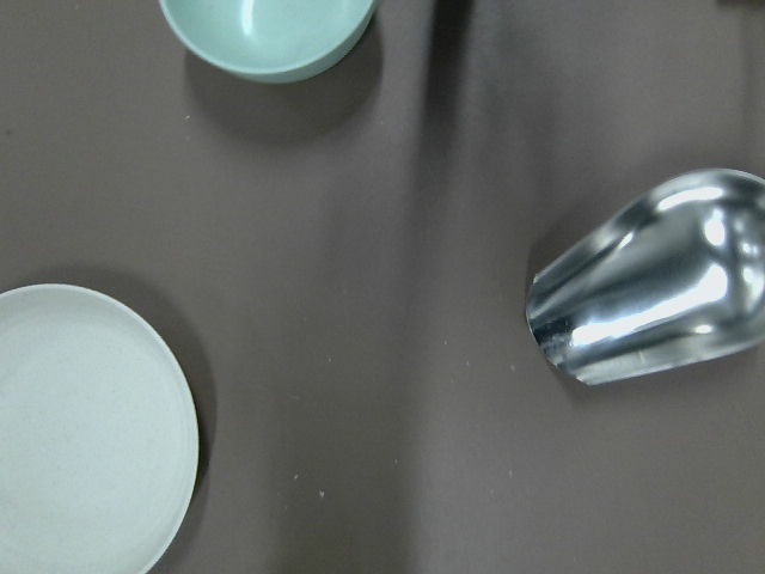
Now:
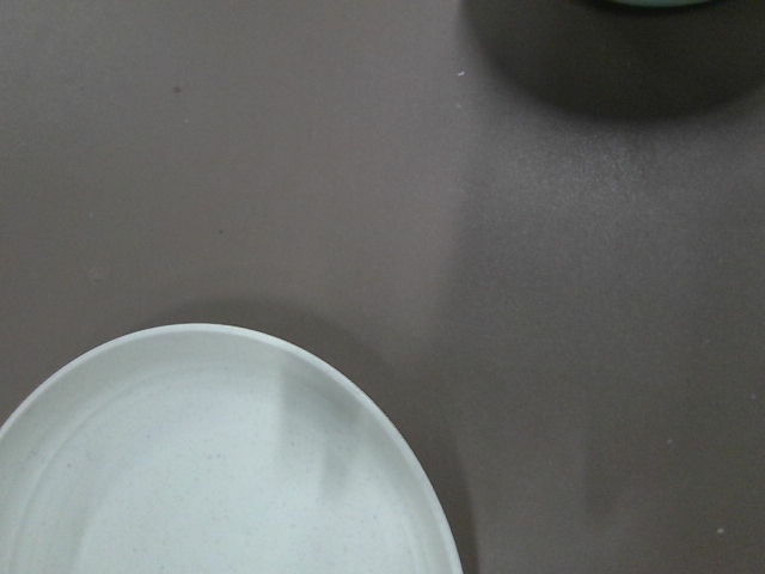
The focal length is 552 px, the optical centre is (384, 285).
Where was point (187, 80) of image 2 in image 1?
[17, 124]
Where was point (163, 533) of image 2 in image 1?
[37, 409]
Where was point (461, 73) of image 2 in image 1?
[188, 116]
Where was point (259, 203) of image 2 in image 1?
[74, 206]
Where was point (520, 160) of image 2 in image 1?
[226, 172]
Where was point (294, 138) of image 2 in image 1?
[92, 162]
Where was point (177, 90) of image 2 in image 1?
[11, 131]
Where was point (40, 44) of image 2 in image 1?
out of view
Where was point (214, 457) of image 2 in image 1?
[62, 362]
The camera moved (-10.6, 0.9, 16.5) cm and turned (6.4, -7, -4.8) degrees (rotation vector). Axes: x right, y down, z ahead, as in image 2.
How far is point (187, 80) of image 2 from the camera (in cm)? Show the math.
Match in image 1: (17, 124)
Lens distortion: small
With the camera's turn undone = (17, 124) rotated by (-6.4, 7, 4.8) degrees = (126, 173)
Parallax in y = 173 - 80 = 93 px
Pixels from centre = 173 - 285 = -112 px
Depth = (focal length × move down - pixels from centre × move ahead) / parallax = (552 × 0.9 - (-112) × 16.5) / 93 = (496.8 - (-1848)) / 93 = 2344.8 / 93 = 25.2 cm
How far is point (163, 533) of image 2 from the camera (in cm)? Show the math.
Match in image 1: (37, 409)
Lens distortion: small
With the camera's turn undone = (37, 409) rotated by (-6.4, 7, 4.8) degrees = (106, 439)
Parallax in y = 439 - 533 = -94 px
Pixels from centre = 439 - 285 = 154 px
Depth = (focal length × move down - pixels from centre × move ahead) / parallax = (552 × 0.9 - 154 × 16.5) / (-94) = (496.8 - 2541) / (-94) = -2044.2 / (-94) = 21.7 cm
